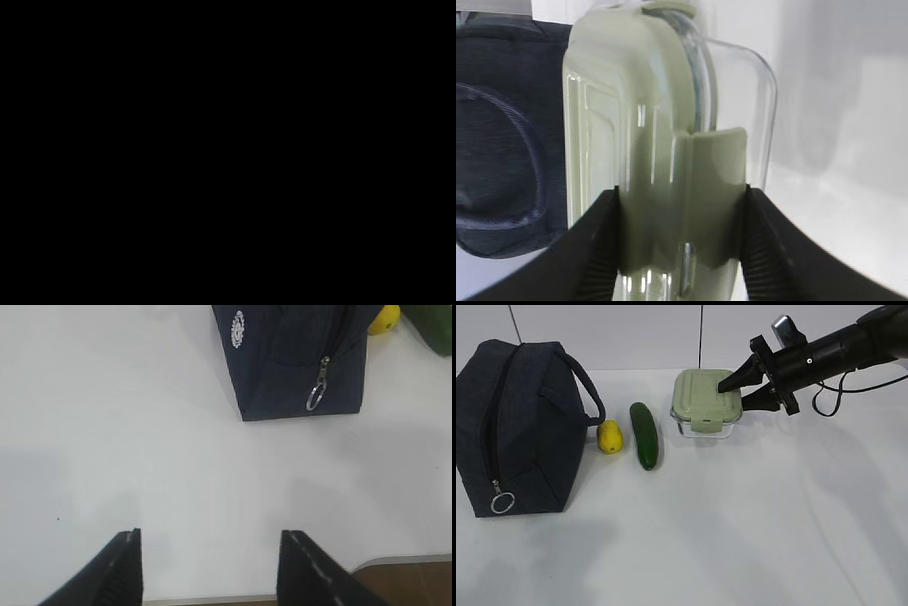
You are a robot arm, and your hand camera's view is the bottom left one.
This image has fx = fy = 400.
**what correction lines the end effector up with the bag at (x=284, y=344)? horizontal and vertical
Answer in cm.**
6.6 cm right / 3.6 cm up

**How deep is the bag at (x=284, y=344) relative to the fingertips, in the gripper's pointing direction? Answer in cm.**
roughly 25.3 cm

